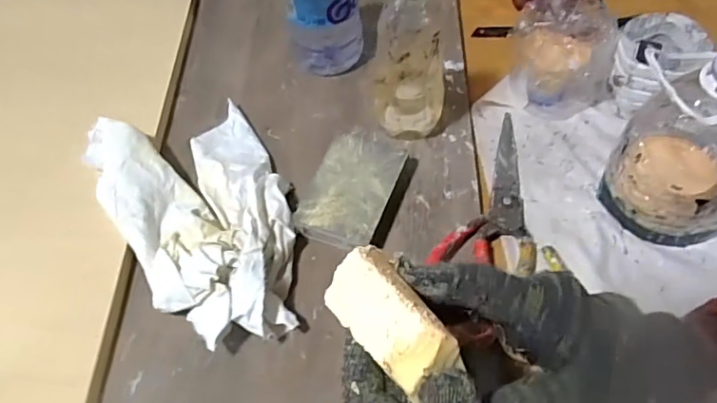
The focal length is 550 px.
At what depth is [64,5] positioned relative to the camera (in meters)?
0.627

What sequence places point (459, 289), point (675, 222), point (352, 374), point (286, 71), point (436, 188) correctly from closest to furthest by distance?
point (459, 289) → point (352, 374) → point (675, 222) → point (436, 188) → point (286, 71)

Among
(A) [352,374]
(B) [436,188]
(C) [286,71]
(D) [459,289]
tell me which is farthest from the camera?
(C) [286,71]

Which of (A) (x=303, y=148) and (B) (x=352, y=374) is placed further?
(A) (x=303, y=148)

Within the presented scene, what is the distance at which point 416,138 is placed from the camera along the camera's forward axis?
51.8 centimetres

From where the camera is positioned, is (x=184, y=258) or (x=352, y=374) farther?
(x=184, y=258)

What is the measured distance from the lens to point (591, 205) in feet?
1.552

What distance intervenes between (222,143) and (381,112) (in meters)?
0.147

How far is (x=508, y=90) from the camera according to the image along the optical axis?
55.1 centimetres

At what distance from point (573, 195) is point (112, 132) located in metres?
0.408

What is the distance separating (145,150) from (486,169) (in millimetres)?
303

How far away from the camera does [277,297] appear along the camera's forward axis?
0.419 m

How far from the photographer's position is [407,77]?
446 mm

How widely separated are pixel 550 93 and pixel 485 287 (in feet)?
1.035

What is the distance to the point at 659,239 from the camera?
444mm

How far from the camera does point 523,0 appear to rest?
0.599m

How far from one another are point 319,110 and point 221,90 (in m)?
0.103

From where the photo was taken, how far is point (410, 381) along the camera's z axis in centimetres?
23.9

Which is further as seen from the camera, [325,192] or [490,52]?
[490,52]

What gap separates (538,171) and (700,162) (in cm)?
12.4

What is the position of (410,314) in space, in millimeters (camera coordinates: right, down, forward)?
(23, 50, 247)

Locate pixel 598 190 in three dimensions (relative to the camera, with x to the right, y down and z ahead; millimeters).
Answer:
(208, -9, 479)

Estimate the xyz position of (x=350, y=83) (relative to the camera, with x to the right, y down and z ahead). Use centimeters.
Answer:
(-0.8, -11.9, 55.8)
